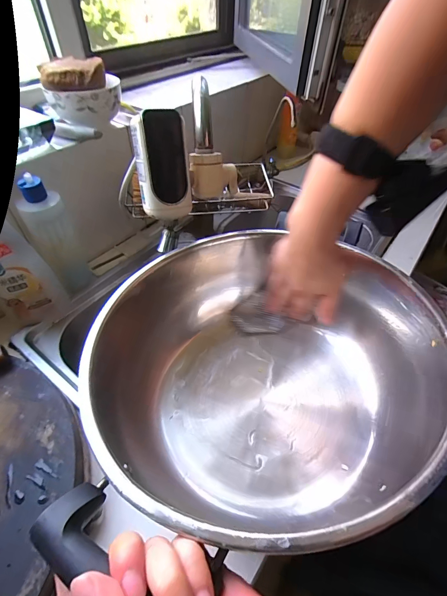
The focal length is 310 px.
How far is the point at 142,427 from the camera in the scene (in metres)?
0.32

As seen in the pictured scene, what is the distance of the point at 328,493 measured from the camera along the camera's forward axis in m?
0.28

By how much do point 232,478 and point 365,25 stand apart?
1.27 m

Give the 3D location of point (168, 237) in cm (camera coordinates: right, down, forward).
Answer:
(-7.9, -8.6, 43.8)

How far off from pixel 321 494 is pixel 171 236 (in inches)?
13.81

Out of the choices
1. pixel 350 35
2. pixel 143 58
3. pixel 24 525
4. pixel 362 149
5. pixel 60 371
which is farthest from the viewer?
pixel 350 35

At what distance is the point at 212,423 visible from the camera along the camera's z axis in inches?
13.70

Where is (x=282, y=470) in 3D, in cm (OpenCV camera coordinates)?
(5.9, 17.2, 30.7)

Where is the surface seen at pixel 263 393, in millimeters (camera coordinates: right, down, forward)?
(49, 116, 373)

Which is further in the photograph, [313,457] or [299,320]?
[299,320]

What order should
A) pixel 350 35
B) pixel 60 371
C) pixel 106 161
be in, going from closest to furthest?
pixel 60 371, pixel 106 161, pixel 350 35

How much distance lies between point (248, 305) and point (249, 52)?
71.7cm

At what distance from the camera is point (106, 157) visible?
541 millimetres

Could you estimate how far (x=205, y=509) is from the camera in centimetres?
26.5

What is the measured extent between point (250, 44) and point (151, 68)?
257 mm

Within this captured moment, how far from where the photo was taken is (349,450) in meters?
0.31

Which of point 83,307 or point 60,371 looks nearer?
point 60,371

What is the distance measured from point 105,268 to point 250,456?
1.538 ft

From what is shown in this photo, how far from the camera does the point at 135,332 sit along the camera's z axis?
14.46 inches

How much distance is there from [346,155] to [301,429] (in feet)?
0.90

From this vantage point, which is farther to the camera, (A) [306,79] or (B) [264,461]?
(A) [306,79]

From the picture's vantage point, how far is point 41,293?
0.49 m

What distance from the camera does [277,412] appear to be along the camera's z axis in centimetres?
35.5
